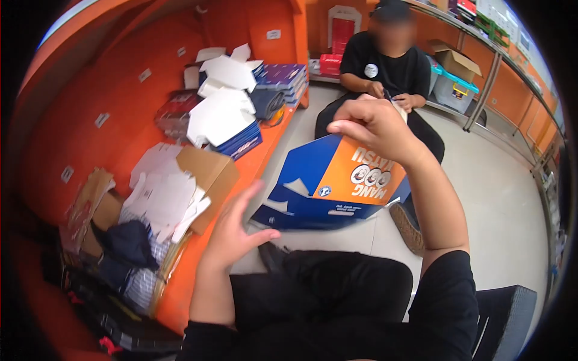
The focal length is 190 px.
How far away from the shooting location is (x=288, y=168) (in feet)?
0.77

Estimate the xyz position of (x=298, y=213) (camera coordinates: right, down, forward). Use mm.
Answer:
(17, 47, 319)

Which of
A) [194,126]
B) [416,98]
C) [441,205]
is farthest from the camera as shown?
[416,98]

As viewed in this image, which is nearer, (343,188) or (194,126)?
(343,188)

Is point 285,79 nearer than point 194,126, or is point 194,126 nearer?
point 194,126

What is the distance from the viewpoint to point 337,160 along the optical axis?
232 millimetres

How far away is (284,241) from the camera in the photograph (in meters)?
0.72

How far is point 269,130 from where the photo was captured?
772 mm

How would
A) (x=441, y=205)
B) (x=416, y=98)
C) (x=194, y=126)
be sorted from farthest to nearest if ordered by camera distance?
1. (x=416, y=98)
2. (x=194, y=126)
3. (x=441, y=205)

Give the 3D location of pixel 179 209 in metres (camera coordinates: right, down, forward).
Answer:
(-0.322, 0.065, 0.479)

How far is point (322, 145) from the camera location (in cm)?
21.9

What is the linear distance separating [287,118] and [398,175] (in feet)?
2.13

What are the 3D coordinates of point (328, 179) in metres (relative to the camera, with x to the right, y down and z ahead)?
(0.054, -0.011, 0.248)

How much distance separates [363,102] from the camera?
17.3 cm

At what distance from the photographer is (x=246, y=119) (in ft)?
2.33

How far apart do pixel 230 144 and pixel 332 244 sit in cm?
53.8

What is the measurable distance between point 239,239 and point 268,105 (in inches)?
25.76

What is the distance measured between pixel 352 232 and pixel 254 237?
1.852 feet

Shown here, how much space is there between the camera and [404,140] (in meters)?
0.18

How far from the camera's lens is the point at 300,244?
0.71m

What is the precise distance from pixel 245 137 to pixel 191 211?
0.34 meters

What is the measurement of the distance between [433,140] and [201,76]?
1251 millimetres
